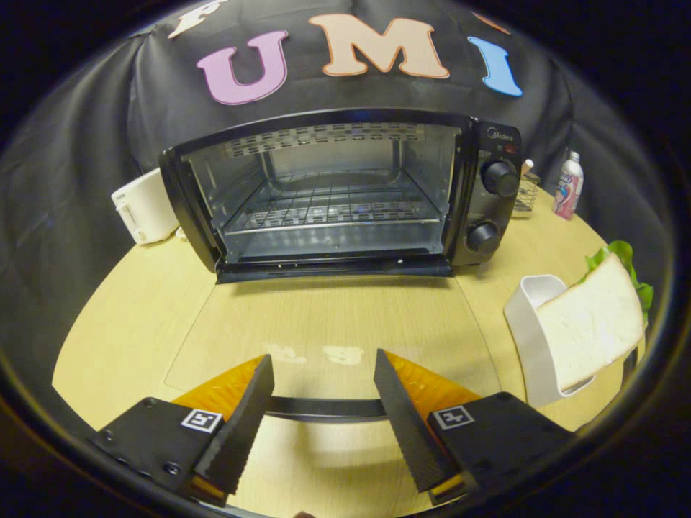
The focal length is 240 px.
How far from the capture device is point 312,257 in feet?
0.83

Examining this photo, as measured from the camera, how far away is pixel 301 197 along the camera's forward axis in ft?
1.20

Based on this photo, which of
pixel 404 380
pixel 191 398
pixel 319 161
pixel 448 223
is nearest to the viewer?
pixel 191 398

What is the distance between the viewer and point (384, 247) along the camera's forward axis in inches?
10.13

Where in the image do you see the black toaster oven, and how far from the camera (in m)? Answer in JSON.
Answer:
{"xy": [483, 194], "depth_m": 0.181}

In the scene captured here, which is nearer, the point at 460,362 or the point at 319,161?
the point at 460,362

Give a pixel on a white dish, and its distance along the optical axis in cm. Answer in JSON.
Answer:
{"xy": [526, 324], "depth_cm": 15.7}

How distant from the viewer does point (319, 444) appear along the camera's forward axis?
0.12m

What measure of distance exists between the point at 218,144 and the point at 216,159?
1.69 inches

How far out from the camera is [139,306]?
233mm

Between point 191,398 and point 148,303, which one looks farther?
point 148,303

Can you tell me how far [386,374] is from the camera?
0.383ft

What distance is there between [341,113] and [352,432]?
0.878 feet

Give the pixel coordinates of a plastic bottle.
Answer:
[568, 185]

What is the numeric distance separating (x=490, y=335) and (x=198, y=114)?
891 mm

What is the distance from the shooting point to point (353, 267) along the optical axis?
245 mm

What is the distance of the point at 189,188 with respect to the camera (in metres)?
0.18

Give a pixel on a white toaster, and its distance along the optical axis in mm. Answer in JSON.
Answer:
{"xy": [145, 205], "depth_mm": 323}

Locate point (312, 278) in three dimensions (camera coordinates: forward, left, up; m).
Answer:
(0.270, 0.038, -0.026)

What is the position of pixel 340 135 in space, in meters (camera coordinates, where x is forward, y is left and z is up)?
(0.169, 0.003, 0.116)

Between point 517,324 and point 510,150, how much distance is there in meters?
0.18

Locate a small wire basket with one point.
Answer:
(526, 191)

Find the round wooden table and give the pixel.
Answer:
(116,316)
